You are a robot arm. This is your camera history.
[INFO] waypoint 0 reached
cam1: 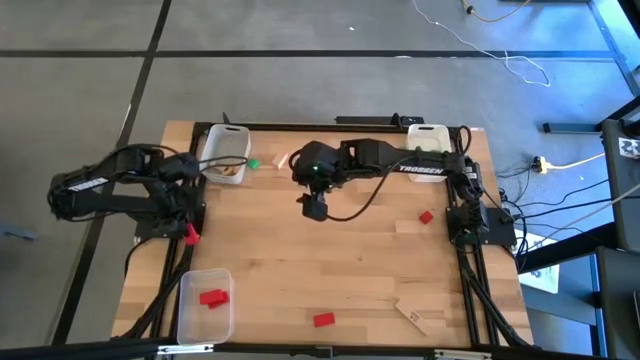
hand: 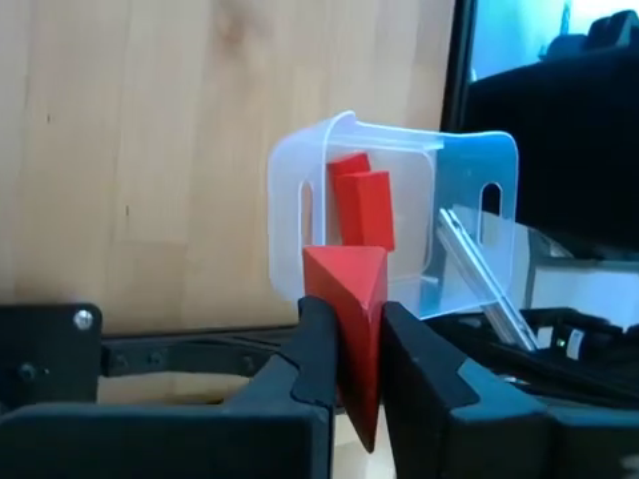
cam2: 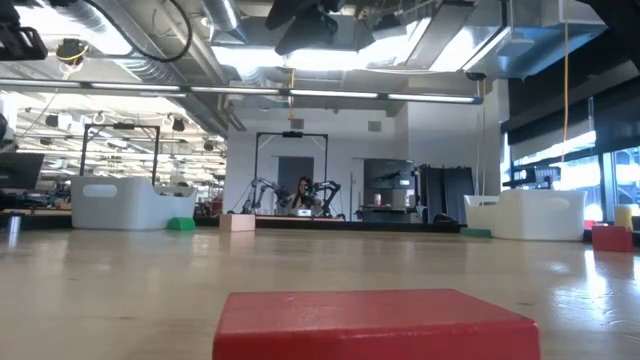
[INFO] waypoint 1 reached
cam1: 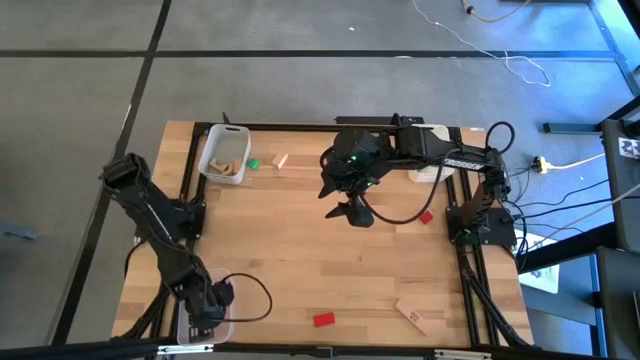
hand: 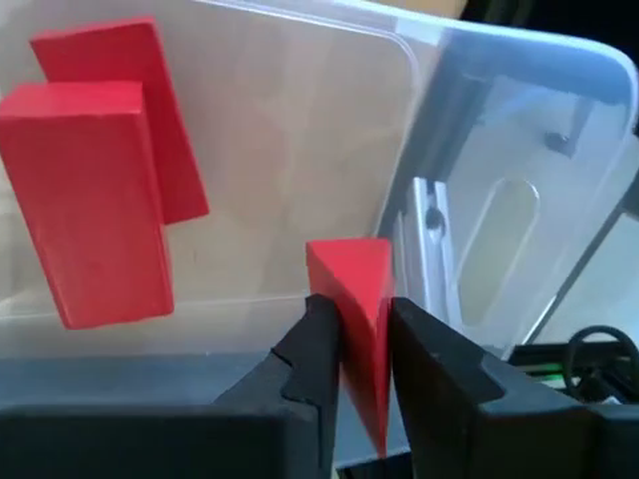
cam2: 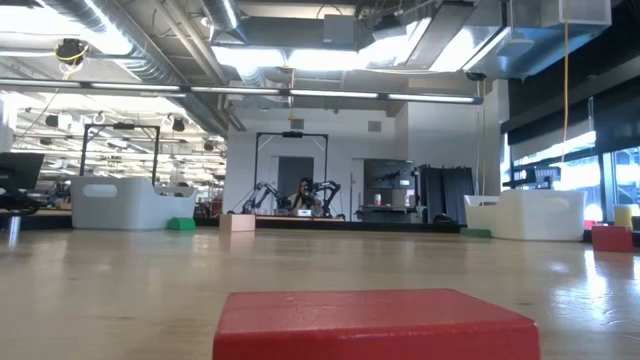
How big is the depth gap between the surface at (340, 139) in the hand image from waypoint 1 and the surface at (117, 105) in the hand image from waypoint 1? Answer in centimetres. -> 7.3 centimeters
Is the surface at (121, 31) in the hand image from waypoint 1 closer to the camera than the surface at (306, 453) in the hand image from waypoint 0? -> no
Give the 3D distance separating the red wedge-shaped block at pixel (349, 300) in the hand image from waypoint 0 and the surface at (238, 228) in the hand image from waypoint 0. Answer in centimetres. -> 22.7 centimeters
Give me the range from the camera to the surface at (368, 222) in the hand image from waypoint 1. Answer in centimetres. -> 19.7 centimeters
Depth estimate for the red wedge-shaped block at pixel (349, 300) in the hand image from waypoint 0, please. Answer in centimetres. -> 9.5 centimeters
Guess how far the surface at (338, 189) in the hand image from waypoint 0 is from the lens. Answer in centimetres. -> 32.1 centimeters
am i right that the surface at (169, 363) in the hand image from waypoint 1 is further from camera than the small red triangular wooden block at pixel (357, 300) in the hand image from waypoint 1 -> yes
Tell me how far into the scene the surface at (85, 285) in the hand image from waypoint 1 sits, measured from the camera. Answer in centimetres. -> 11.1 centimeters
